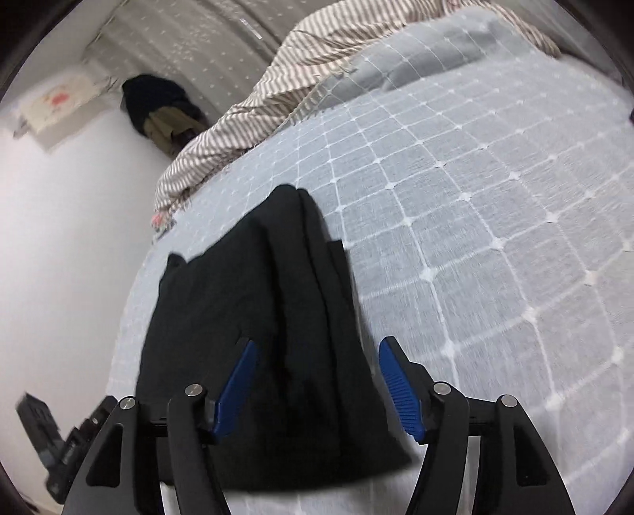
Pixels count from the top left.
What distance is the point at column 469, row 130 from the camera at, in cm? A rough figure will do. 26
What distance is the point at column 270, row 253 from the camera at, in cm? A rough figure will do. 26
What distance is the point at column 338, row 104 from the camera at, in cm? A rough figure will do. 54
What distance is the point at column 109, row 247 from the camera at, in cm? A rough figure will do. 113
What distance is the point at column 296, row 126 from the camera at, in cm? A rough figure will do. 62
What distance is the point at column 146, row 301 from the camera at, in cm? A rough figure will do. 60
